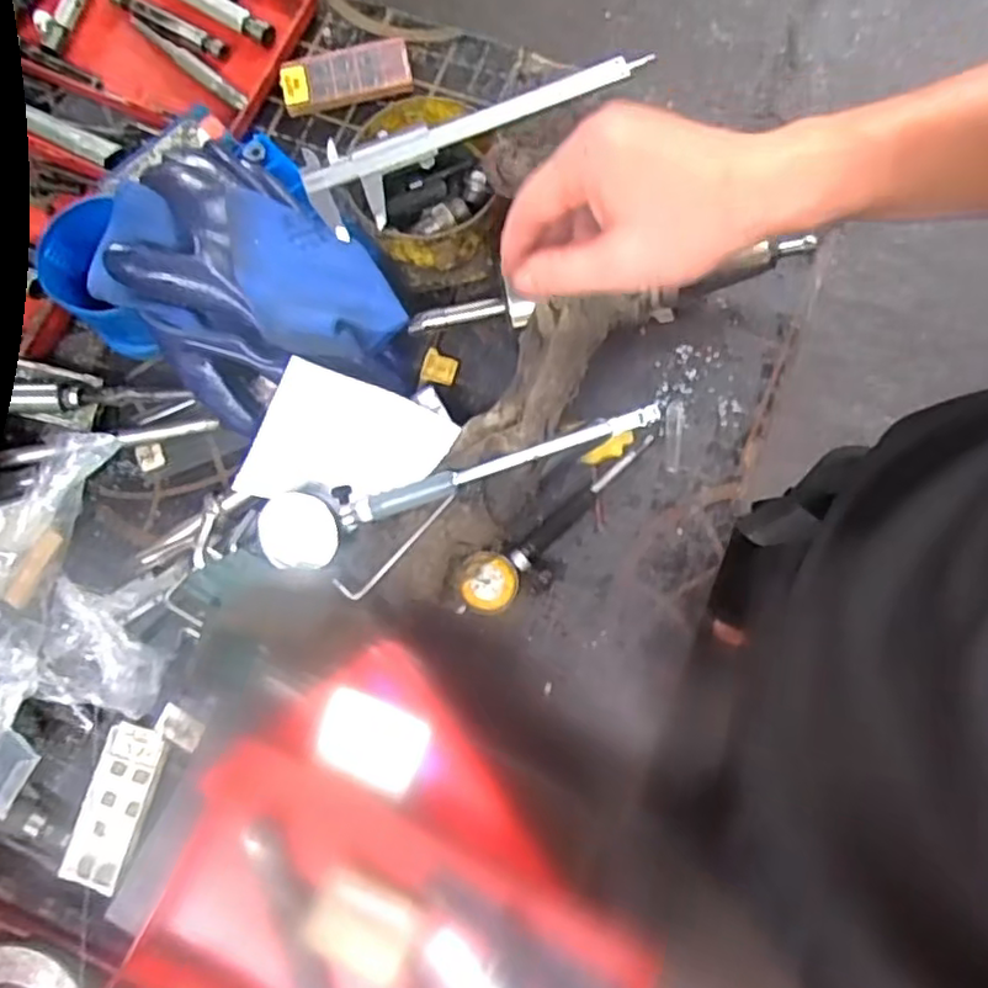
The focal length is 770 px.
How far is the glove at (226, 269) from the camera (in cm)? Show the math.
Edge pixels: (183, 149), (408, 395)
Actual size ≈ 22.4 cm
Apparent size = sqrt((408 - 183)^2 + (395 - 149)^2) = 333 px
Depth = focal length * actual size / apparent size = 770 * 22.4 / 333 = 51.8 cm
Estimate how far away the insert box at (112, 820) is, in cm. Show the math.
Edge pixels: (145, 727), (85, 888)
Actual size ≈ 11.0 cm
Apparent size = sqrt((145 - 85)^2 + (888 - 727)^2) = 172 px
Depth = focal length * actual size / apparent size = 770 * 11.0 / 172 = 49.2 cm
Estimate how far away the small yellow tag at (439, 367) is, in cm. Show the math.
Edge pixels: (434, 347), (425, 383)
Actual size ≈ 2.7 cm
Apparent size = sqrt((434 - 425)^2 + (383 - 347)^2) = 37 px
Depth = focal length * actual size / apparent size = 770 * 2.7 / 37 = 56.2 cm
